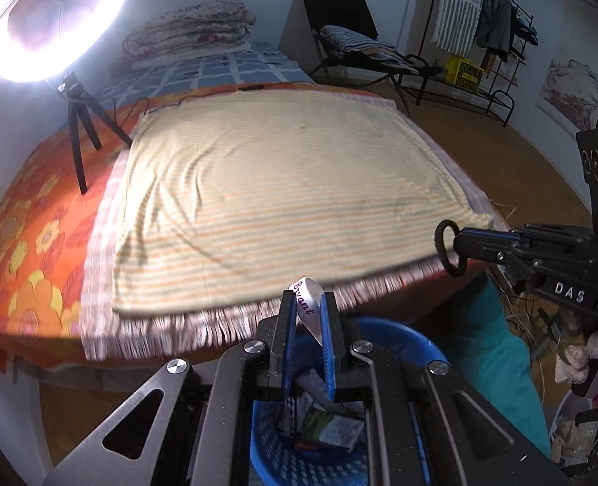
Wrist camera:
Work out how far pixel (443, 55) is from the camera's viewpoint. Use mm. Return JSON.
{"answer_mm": 1388}
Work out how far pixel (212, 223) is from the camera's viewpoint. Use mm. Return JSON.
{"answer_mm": 268}
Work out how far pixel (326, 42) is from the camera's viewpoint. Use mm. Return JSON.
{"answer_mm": 1064}
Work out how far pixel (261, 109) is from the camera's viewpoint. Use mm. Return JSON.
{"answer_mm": 443}
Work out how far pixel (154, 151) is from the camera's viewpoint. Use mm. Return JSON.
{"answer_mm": 341}
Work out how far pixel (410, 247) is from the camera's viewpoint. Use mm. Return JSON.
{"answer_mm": 280}
